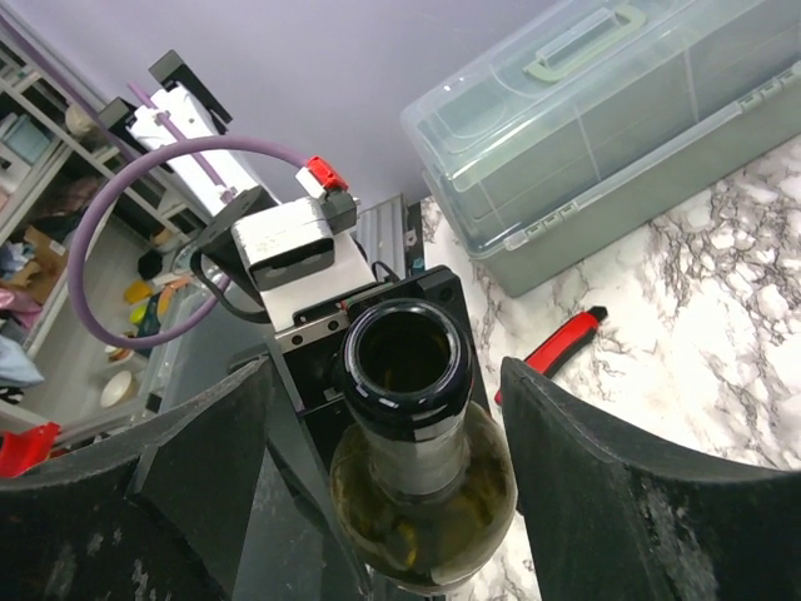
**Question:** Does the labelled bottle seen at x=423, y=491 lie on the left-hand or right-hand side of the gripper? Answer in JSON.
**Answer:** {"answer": "right"}

